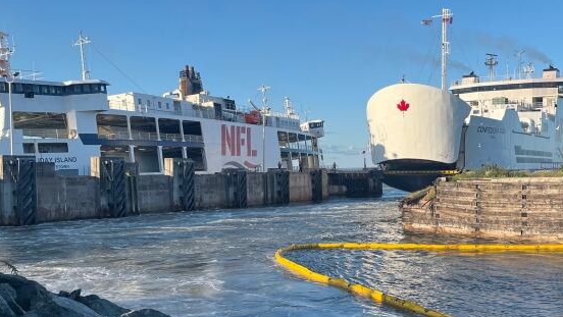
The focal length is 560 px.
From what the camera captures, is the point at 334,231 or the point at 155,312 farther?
the point at 334,231

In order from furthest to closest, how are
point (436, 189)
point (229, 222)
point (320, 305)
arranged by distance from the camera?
point (229, 222)
point (436, 189)
point (320, 305)

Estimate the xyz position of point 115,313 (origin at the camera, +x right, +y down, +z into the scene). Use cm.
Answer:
(-271, 253, 911)

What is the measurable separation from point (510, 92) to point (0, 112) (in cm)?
5128

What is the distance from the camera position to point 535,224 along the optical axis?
21.4 meters

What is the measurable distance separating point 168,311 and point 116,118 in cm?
3793

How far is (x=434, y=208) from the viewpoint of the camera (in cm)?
2580

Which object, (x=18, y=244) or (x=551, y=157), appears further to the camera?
(x=551, y=157)

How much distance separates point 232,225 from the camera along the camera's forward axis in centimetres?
3261

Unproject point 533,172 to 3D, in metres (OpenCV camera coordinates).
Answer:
(11.61, 0.64, 26.69)

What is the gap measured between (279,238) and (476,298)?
45.0 feet

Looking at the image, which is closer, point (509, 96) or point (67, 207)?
point (67, 207)

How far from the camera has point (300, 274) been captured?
16275 millimetres

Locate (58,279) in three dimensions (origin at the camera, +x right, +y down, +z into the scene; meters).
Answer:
(-6.43, 3.50, 15.94)

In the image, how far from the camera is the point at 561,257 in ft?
62.1

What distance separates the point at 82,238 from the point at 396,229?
15.6 metres

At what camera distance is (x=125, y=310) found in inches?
378

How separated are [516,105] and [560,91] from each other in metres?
6.07

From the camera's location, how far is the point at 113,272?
17.1 m

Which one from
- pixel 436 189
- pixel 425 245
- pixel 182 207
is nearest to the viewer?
pixel 425 245

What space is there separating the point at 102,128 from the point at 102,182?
1230cm

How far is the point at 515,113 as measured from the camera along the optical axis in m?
53.8

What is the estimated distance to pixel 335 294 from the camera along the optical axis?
1377cm
